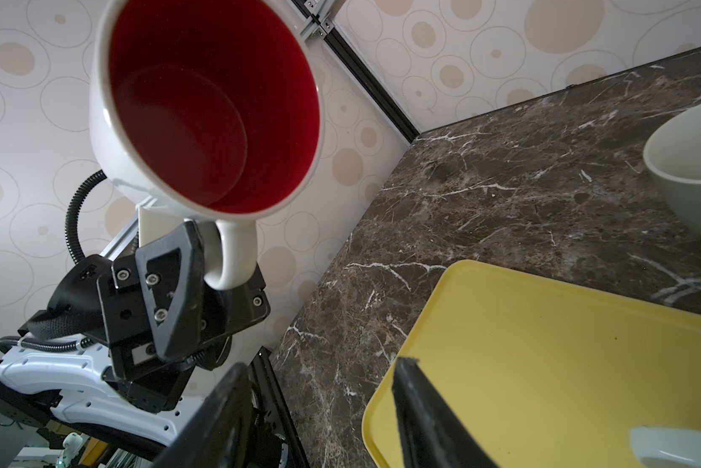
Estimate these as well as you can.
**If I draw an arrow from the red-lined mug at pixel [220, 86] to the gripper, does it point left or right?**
right

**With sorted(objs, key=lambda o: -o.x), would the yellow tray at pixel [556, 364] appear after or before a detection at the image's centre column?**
before

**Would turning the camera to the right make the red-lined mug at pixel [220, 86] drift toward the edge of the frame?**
yes

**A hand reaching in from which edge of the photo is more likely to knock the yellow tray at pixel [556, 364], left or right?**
right

